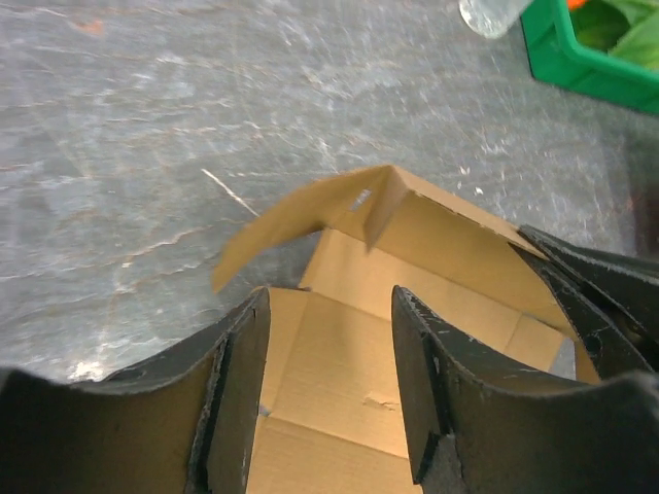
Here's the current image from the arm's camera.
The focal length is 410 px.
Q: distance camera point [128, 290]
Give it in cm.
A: Looks like 25.8 cm.
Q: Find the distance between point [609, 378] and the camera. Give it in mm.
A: I'd estimate 154 mm.
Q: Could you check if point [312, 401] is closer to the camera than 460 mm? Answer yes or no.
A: Yes
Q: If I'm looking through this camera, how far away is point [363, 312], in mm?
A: Roughly 300 mm from the viewpoint.
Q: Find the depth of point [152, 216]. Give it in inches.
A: Its depth is about 10.8 in.
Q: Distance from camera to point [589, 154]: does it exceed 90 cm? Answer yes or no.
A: No
